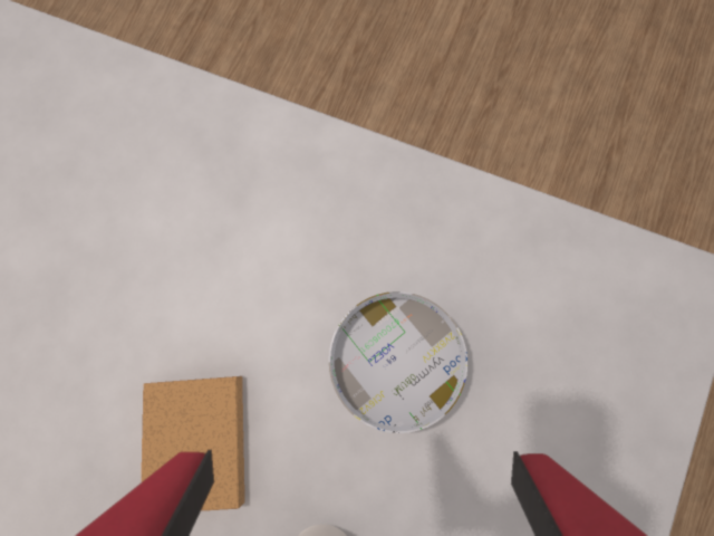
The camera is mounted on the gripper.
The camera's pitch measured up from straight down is 12°.
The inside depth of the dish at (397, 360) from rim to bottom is 22 mm.
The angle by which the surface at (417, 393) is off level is 0°.
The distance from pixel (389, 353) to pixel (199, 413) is 147 mm.
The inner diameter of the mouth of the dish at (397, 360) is 95 mm.
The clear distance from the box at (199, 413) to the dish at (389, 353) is 71 mm.
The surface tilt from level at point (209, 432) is 0°.
